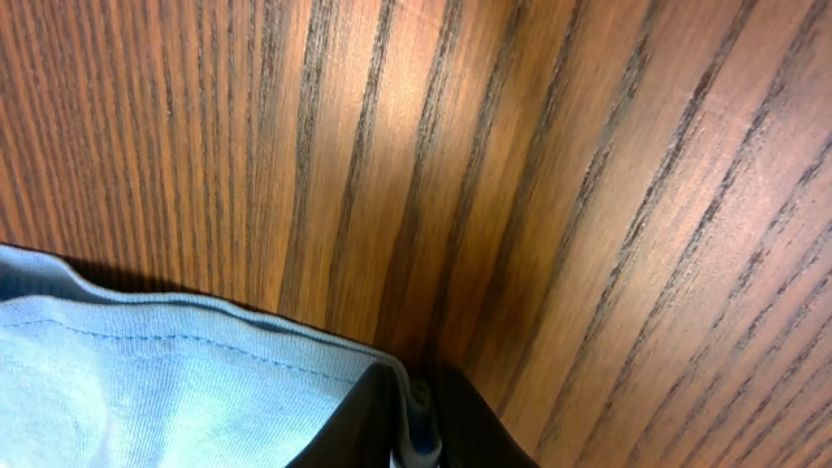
Does the blue cloth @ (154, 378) appear on the left or right relative to the tool tip? Reply in plain English. The answer is left.
Camera distance of the blue cloth, in meters? Reply in plain English. It's 0.101 m away.
